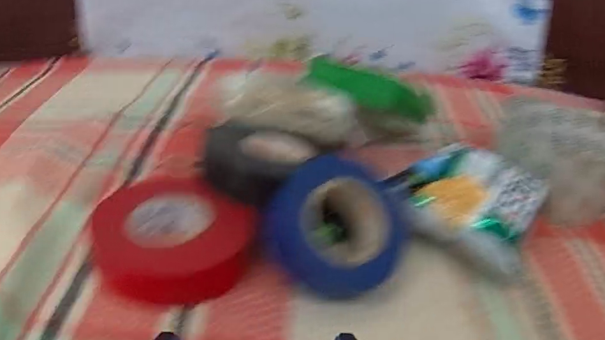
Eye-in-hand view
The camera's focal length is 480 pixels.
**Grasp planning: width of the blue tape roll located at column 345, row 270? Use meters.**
0.056m

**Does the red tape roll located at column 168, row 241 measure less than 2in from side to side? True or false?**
False

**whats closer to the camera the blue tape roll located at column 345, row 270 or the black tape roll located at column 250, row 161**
The blue tape roll

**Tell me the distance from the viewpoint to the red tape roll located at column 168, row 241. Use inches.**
7.6in

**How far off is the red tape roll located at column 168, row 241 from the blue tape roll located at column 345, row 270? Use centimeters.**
7.2cm

